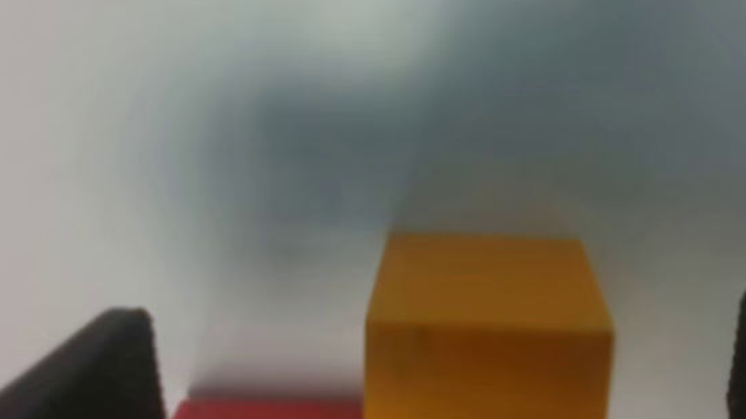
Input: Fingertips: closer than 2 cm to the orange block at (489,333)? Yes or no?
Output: Yes
